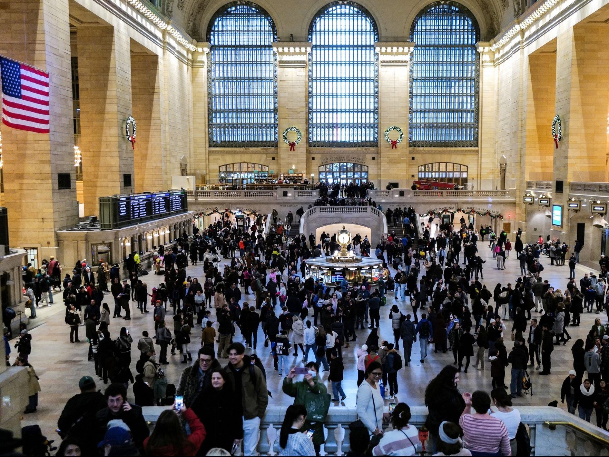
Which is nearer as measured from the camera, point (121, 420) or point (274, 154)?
point (121, 420)

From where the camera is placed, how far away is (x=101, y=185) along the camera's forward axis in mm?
30406

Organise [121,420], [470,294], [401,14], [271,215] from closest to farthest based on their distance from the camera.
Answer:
1. [121,420]
2. [470,294]
3. [271,215]
4. [401,14]

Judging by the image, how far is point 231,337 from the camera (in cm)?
1296

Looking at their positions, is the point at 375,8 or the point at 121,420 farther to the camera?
the point at 375,8

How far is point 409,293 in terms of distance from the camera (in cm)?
1914

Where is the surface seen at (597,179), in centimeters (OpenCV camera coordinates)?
(1596, -267, 3075)

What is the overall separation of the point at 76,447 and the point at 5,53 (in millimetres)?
21771

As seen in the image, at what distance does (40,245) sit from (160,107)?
17855 millimetres

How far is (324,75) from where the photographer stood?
48.9 m

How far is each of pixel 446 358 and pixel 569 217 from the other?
19829mm

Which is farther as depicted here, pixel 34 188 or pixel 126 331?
pixel 34 188

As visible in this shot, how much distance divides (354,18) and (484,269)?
29.4 meters

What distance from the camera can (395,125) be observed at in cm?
4797

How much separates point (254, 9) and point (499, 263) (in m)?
32.0

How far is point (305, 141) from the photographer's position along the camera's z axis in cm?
4866

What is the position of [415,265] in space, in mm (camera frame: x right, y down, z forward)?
(4177, 1384, 21172)

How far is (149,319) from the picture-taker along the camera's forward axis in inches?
687

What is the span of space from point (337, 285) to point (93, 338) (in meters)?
8.56

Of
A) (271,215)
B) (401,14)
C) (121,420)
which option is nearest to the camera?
(121,420)

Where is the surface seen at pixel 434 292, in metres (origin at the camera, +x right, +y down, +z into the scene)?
(3.88, 1.92, 16.89)

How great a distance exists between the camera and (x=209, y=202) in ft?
129

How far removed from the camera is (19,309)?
17.0 meters
